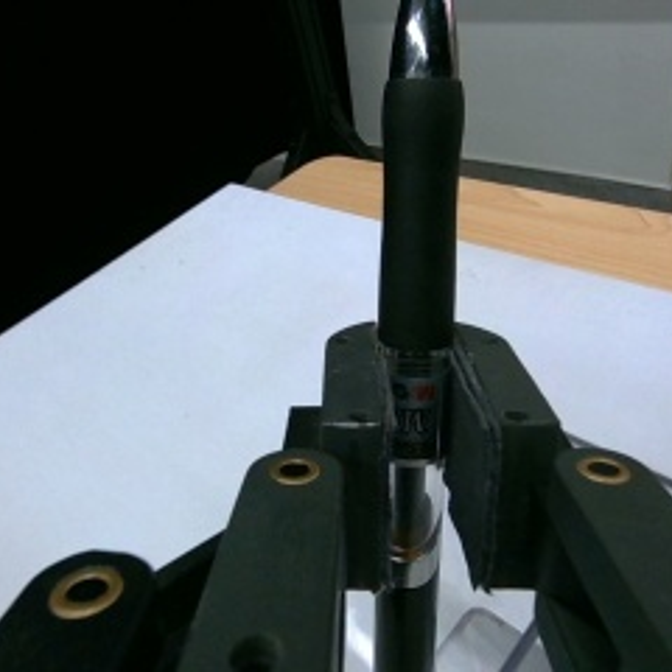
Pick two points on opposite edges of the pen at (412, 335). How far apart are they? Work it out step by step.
Real span ~ 1.2 cm
Endpoints: (378, 335), (451, 336)
Span in the image = sqrt((451 - 378)**2 + (336 - 335)**2) = 73 px
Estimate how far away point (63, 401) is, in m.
0.315
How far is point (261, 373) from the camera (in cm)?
29.9
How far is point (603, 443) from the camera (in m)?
0.227
